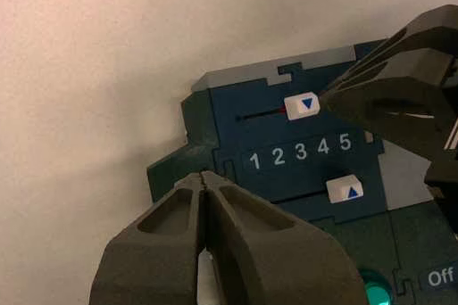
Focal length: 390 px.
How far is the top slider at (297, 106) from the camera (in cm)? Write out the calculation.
Physical size: about 2.0 cm
Edge pixels: (285, 110), (318, 101)
Apparent size = sqrt((318 - 285)^2 + (110 - 101)^2) = 34 px
Depth = focal length * physical size / apparent size = 390 * 2.0 / 34 = 22.9 cm
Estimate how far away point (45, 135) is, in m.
0.313
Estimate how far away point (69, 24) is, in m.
0.319
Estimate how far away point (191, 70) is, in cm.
32.7
